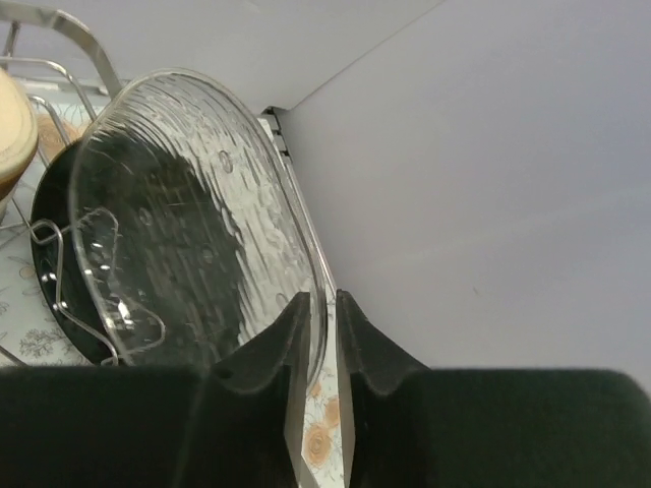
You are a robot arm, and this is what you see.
> Say the black plate seen at (44,197) slides left. Does it end up farther from the gripper?
Options: No | Yes
Yes
> Please indicate whether the robot's gripper is to the left or right of the beige cup seen at (18,131) in the image.
Options: right | left
right
